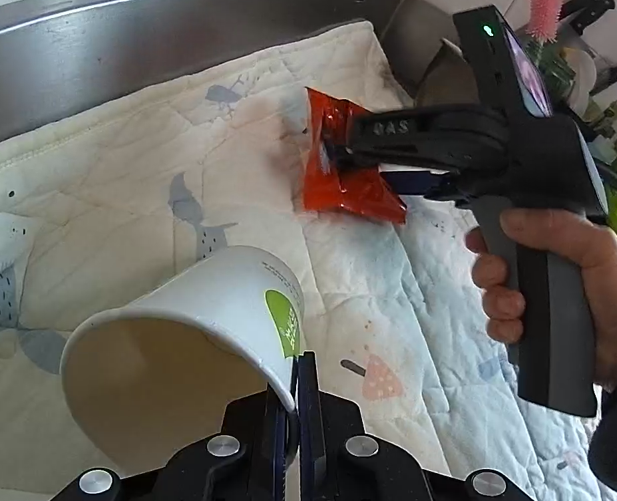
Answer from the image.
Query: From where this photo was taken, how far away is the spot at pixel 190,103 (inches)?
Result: 9.1 in
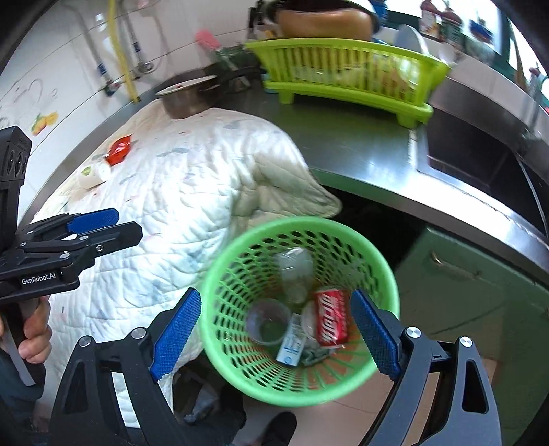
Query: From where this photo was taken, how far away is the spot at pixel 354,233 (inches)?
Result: 11.7 in
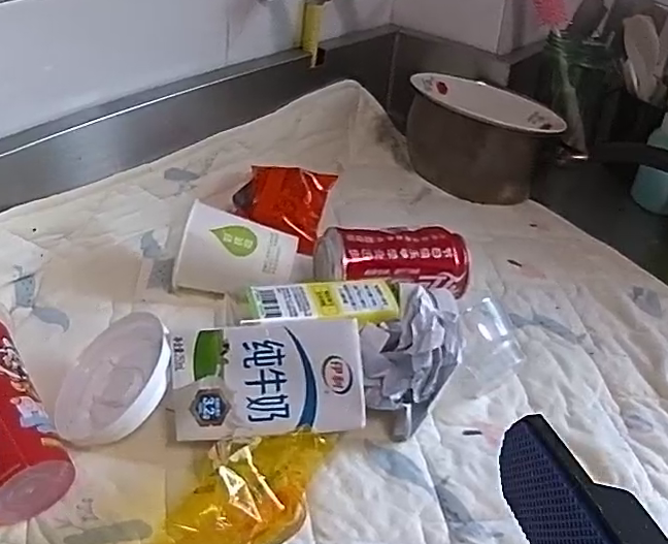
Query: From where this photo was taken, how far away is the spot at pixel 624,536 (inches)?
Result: 3.1 in
